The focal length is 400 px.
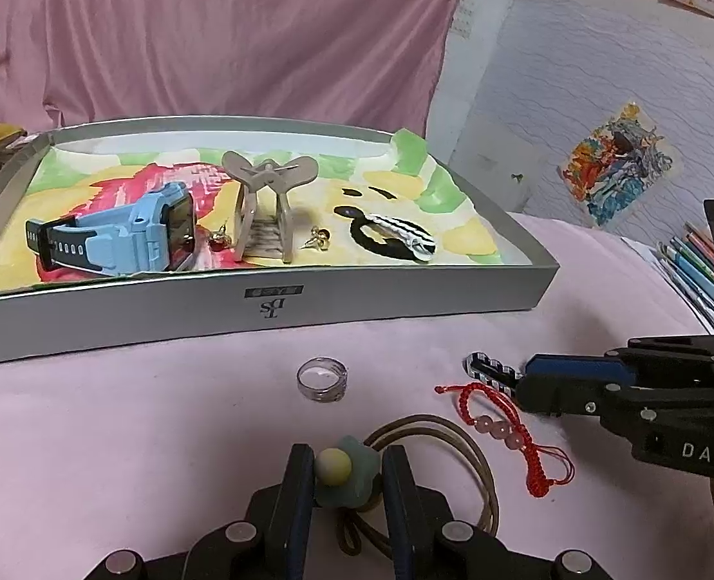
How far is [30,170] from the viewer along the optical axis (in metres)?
0.228

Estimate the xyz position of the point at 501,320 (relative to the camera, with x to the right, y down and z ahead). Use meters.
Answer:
(0.088, 0.017, 0.232)

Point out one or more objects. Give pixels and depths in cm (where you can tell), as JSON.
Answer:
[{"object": "red beaded bracelet", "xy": [489, 424]}, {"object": "brown hair tie", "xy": [473, 463]}, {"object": "silver ring", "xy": [322, 379]}, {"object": "blue watch", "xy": [122, 234], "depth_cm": 14.1}, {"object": "striped clip", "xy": [398, 228], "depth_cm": 26.5}, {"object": "grey tray", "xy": [264, 308], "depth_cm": 16.1}]

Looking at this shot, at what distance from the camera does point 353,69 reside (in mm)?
1184

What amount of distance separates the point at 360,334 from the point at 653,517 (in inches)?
7.53

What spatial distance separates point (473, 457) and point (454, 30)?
1515mm

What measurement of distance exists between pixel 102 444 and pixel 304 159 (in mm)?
173

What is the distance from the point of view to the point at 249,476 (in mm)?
119

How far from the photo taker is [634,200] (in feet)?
2.887

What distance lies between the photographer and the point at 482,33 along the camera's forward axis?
1233 millimetres

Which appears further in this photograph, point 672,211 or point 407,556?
point 672,211

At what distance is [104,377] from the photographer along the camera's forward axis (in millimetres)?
132

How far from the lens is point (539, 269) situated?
0.716 feet

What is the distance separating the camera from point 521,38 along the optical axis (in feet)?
3.819

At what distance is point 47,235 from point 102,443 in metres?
0.108

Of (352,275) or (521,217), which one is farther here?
(521,217)

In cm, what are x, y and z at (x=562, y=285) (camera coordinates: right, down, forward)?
(17.3, -0.9, 30.5)

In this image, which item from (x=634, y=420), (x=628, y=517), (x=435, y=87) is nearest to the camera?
(x=634, y=420)
